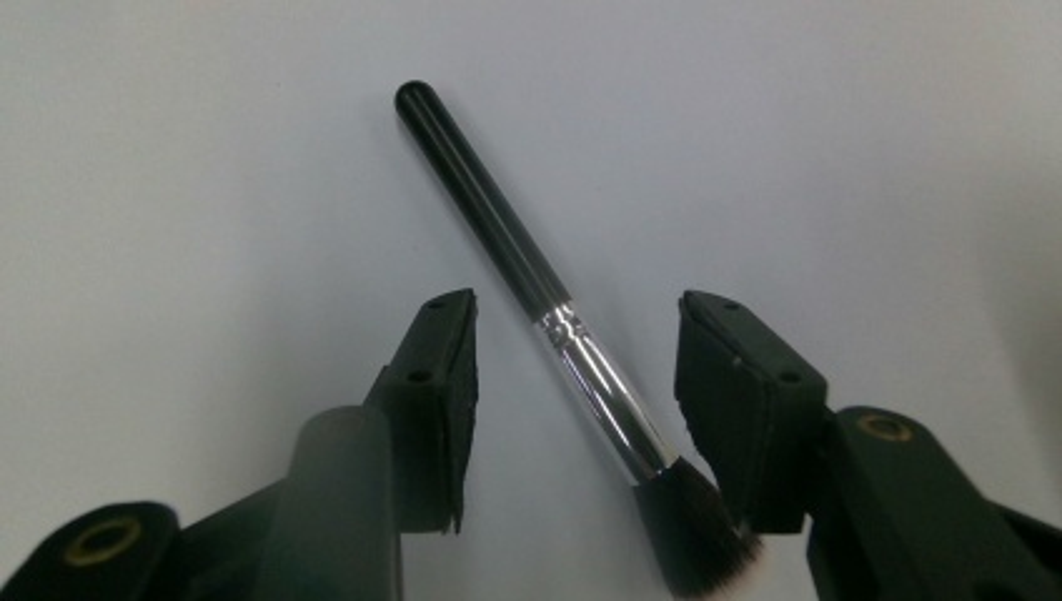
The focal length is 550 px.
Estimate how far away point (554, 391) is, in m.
0.14
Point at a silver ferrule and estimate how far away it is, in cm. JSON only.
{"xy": [647, 457], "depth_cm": 12.7}
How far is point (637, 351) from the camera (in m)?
0.14
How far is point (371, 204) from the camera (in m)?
0.15
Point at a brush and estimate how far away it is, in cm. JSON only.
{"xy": [702, 547], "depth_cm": 12.0}
